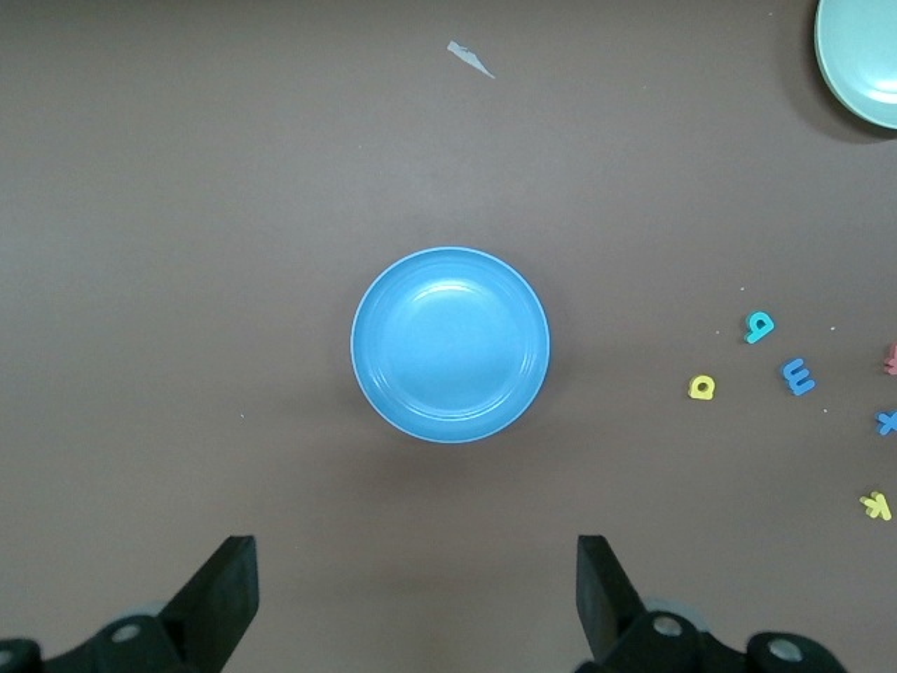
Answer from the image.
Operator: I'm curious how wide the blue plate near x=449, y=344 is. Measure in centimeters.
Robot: 19.8 cm
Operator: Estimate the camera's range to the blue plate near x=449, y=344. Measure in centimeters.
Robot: 55.7 cm
